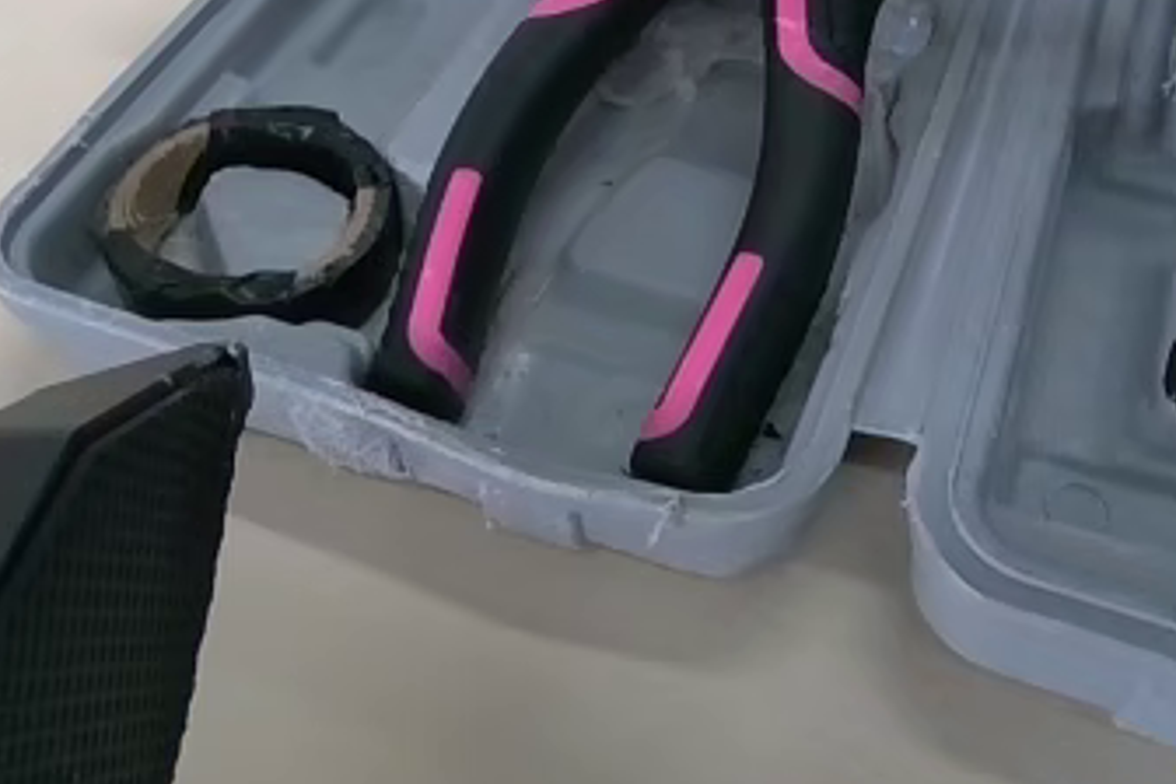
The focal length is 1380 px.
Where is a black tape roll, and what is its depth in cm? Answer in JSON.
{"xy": [243, 138], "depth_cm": 20.4}
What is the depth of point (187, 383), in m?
0.093
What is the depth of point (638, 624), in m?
0.152
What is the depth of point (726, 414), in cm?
16.4
